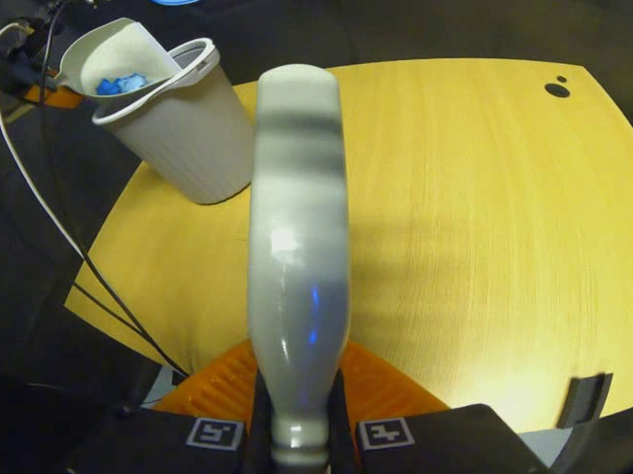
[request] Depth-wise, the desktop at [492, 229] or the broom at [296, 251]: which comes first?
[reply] The broom.
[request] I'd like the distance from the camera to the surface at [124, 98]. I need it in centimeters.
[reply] I'd say 28.8 centimeters.
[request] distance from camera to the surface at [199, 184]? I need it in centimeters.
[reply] I'd say 45.7 centimeters.
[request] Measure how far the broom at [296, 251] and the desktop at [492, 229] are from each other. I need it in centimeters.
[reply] It's about 32.2 centimeters.
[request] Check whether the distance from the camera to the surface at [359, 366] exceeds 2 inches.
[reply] yep
